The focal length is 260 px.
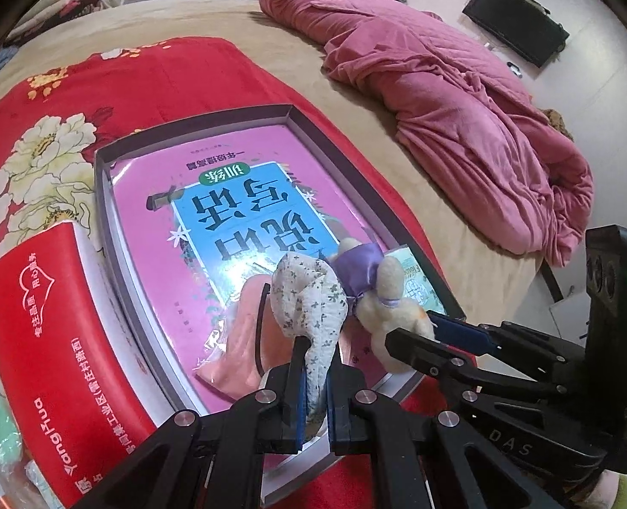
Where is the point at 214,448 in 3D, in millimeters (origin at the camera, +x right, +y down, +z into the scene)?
(-30, 57, 59)

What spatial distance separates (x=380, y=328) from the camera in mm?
159

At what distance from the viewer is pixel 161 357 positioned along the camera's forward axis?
140 mm

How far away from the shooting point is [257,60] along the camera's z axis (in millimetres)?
420

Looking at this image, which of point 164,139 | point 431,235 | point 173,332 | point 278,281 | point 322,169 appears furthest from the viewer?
point 431,235

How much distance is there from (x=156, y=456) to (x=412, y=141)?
446mm

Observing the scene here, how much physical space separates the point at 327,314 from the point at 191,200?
0.533 ft

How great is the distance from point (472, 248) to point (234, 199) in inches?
12.82

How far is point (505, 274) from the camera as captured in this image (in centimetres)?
35.2

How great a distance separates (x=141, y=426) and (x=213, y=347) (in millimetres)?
91

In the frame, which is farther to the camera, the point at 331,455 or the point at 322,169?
the point at 322,169

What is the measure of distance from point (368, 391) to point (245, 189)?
7.96 inches

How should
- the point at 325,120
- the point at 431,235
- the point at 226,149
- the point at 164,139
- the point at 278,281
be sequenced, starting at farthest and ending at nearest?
1. the point at 325,120
2. the point at 431,235
3. the point at 226,149
4. the point at 164,139
5. the point at 278,281

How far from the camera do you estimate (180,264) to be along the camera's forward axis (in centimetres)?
17.8

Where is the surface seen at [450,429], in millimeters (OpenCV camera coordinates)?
(40, 50, 56)

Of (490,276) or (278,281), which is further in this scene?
(490,276)

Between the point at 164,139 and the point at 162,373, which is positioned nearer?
the point at 162,373

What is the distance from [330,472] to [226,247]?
185 mm

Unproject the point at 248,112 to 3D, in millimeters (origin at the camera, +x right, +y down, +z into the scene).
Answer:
(-72, -159, 256)

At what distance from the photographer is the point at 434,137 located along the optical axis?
34.1 centimetres

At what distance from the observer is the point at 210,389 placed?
144 millimetres

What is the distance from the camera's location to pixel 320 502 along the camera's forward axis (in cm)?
12.1

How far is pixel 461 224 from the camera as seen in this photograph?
353 millimetres
